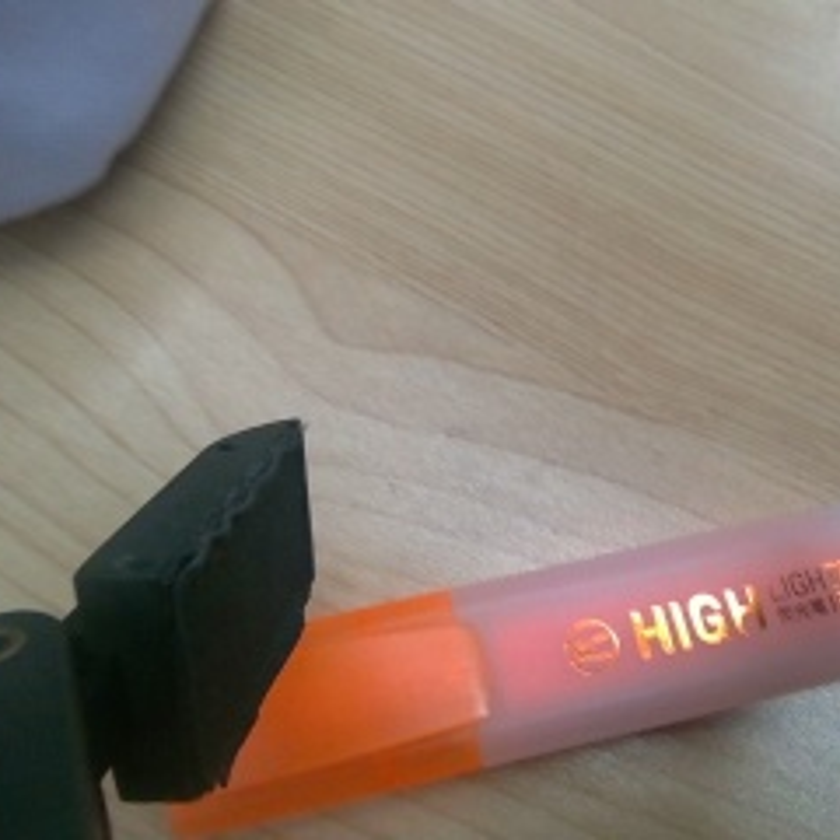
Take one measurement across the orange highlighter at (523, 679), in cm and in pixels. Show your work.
Actual size ≈ 2.4 cm
Edges: (499, 581), (542, 754)
Size in the image = √((542 − 499)² + (754 − 581)²) = 178 px
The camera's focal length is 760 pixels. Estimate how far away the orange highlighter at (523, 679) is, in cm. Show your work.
Depth = focal length × actual size ÷ size in the image = 760 × 2.4 ÷ 178 = 10.2 cm
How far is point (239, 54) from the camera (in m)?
0.160
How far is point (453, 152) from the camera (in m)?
0.154
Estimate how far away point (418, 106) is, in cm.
15.8
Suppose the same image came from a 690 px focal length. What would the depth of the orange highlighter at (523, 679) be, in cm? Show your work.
Depth = focal length × actual size ÷ size in the image = 690 × 2.4 ÷ 178 = 9.3 cm
